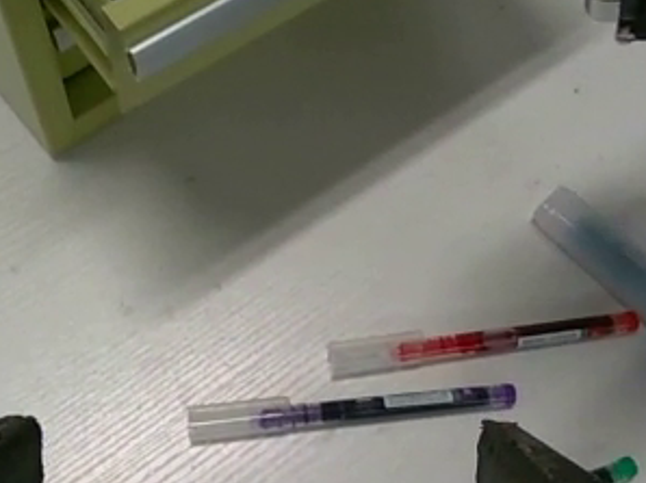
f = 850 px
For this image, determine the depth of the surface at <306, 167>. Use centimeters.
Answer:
roughly 41.0 cm
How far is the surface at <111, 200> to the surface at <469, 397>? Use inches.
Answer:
roughly 7.2 in
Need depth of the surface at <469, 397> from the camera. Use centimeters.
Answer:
roughly 36.3 cm
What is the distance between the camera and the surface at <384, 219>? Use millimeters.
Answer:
roughly 403 mm
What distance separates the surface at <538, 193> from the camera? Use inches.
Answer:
roughly 16.5 in
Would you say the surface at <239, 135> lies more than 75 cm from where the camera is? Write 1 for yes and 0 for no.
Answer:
0
